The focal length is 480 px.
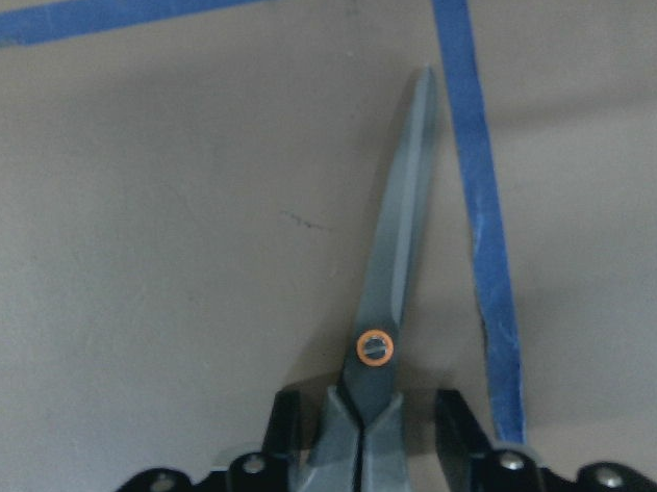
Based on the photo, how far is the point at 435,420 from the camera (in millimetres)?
155

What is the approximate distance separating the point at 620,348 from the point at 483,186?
0.224 feet

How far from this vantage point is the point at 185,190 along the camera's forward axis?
0.474ft

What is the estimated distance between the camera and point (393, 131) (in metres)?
0.143

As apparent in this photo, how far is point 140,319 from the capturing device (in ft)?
0.489

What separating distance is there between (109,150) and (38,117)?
0.023 meters

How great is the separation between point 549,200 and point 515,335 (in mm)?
43

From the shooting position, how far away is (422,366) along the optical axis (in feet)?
0.497

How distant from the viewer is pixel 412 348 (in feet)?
0.495

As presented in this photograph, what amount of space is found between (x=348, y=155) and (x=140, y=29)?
0.070 m

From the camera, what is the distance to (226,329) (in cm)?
15.0

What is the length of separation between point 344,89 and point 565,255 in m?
0.084

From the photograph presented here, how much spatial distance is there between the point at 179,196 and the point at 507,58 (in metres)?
0.105

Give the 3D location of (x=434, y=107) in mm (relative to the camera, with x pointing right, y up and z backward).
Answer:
(31, 41, -141)

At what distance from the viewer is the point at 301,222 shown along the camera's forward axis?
0.479 ft

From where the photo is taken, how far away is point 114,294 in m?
0.148

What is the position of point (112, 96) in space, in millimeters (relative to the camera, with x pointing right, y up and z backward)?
(-63, 44, -141)

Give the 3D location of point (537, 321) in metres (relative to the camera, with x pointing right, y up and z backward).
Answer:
(0.065, -0.024, -0.150)
